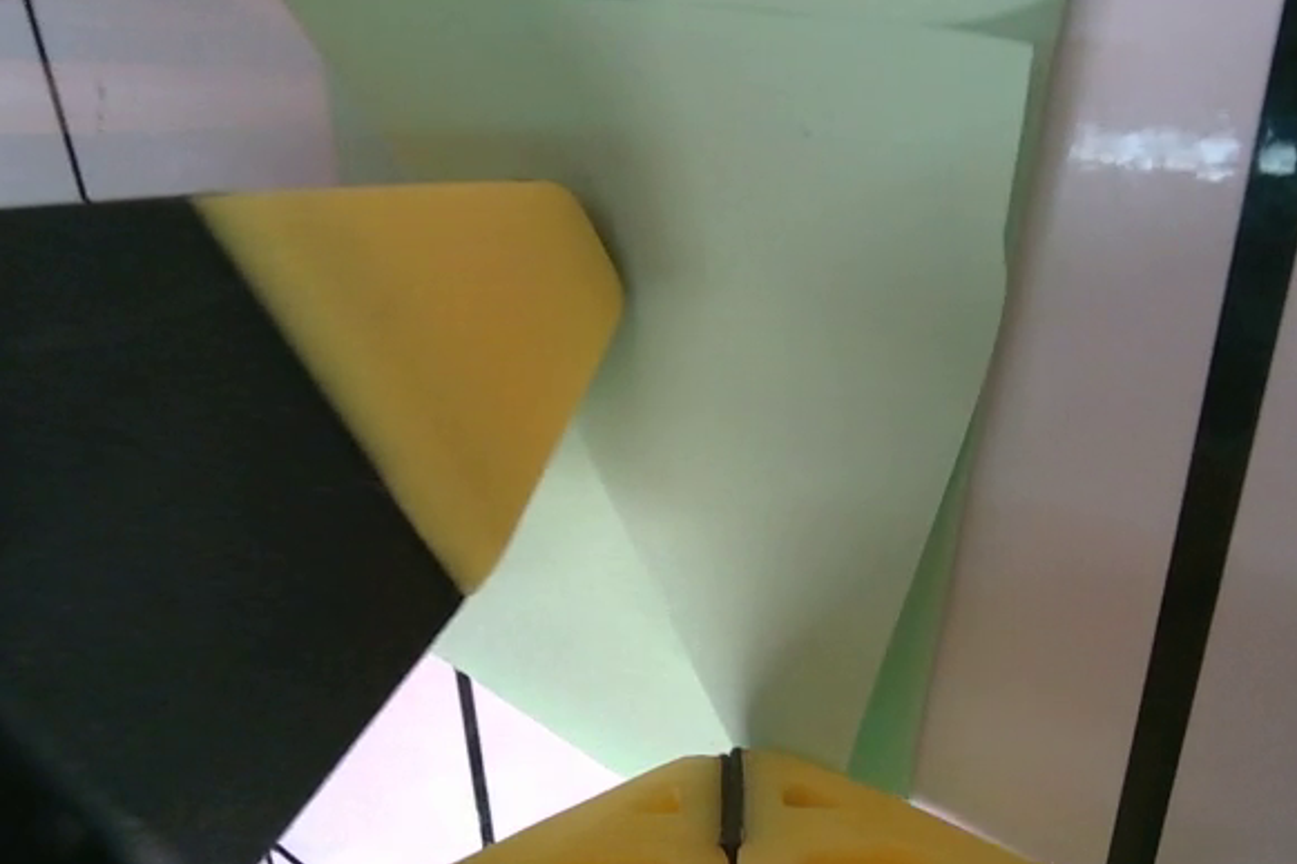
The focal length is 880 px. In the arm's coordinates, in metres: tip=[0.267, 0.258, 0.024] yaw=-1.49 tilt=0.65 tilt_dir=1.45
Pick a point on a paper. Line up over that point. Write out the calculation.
Paper: at (795, 179)
Going straight down, the gripper lands at: (802, 738)
Gap right in the image ~ 0.000 m
Gap up in the image ~ 0.062 m
Image right, in the arm's axes = (cos(yaw), sin(yaw)) = (cos(-1.49), sin(-1.49)) = (0.081, -0.997)
Image up, in the arm's axes = (-sin(yaw), cos(yaw)) = (0.997, 0.081)
Move = gap right * image right + gap up * image up = 0.000 * (0.081, -0.997) + 0.062 * (0.997, 0.081) = (0.062, 0.005) m
Goal = tip + move = (0.267, 0.258) + (0.062, 0.005) = (0.329, 0.263) m
Length of the move = sqrt(0.062**2 + 0.005**2) = 0.062 m
Already lined up (within 0.02 m)? 0.062 >= 0.02, so no
